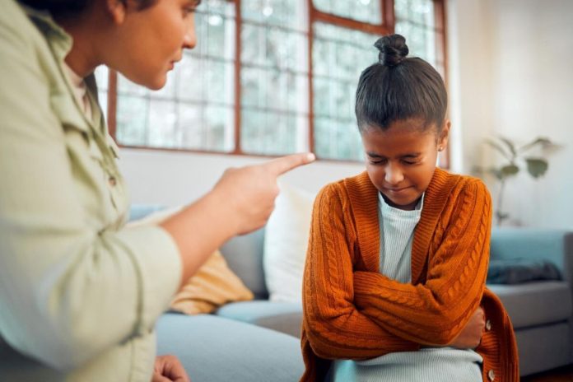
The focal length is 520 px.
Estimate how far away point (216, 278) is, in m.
2.311
